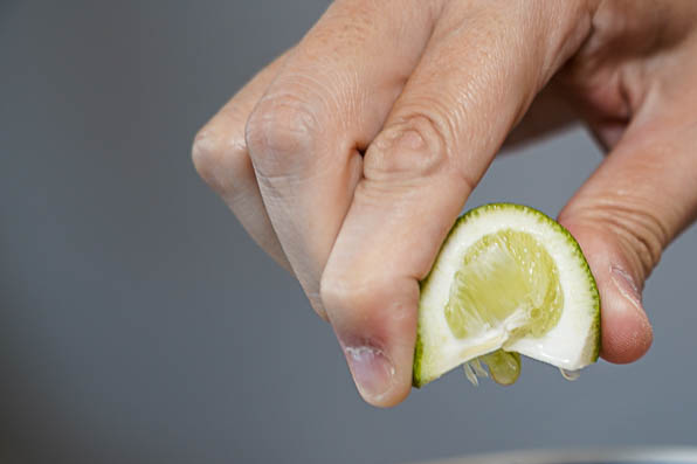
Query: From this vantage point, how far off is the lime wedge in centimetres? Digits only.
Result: 33.2
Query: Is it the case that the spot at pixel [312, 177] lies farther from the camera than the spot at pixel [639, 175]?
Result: no
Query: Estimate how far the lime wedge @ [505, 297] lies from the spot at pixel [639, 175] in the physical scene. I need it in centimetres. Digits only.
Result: 8.2
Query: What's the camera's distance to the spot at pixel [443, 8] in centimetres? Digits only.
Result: 37.5
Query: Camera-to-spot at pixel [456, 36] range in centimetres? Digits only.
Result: 36.0
